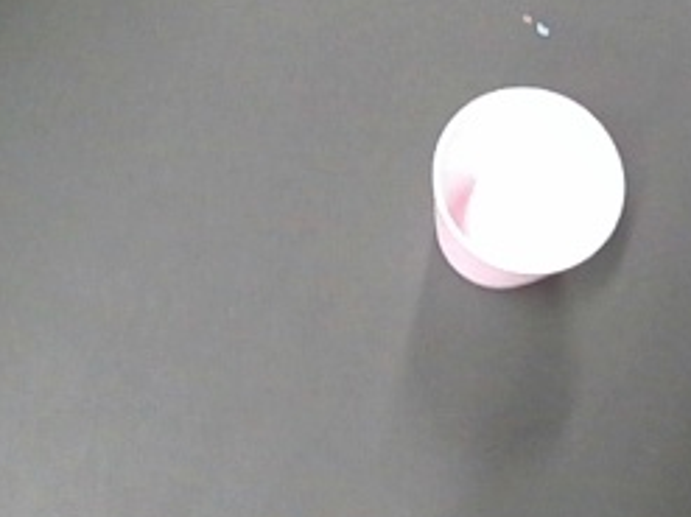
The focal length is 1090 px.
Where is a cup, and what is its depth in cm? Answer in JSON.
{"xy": [527, 171], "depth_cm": 44.6}
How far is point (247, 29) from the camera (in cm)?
50.7
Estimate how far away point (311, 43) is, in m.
0.511
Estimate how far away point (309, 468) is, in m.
0.469
